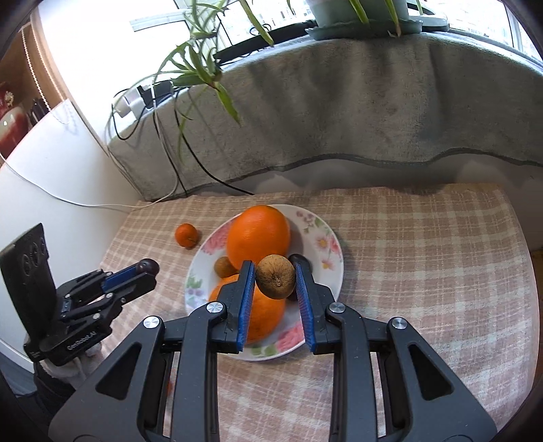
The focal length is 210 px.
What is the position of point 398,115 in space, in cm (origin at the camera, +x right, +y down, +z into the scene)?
(12.9, -10.2, 16.9)

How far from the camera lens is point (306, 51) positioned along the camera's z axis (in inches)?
6.70

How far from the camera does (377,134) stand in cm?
19.6

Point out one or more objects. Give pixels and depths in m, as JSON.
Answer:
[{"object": "dark plum", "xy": [149, 265], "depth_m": 0.175}, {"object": "small tangerine", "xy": [185, 235], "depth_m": 0.299}, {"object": "floral plate", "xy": [325, 235], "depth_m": 0.208}, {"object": "brown round fruit", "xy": [275, 276], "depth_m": 0.122}, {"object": "small brown fruit", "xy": [223, 267], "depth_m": 0.228}]

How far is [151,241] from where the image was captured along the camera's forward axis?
14.59 inches

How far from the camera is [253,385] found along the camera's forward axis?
15.2 cm

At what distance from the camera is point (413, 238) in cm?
19.5

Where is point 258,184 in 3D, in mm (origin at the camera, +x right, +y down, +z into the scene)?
(-24, -52, 354)

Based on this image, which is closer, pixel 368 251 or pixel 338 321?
pixel 338 321

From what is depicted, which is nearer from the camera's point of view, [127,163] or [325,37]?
[325,37]

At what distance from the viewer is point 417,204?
217mm

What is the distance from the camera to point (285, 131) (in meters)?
0.261

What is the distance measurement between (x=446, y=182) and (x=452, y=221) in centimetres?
7.6

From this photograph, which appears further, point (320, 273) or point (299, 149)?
point (299, 149)

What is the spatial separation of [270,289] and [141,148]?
1.338 ft

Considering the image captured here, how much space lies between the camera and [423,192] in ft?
0.735

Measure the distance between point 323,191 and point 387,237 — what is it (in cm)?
11.6

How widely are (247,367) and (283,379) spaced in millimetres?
41
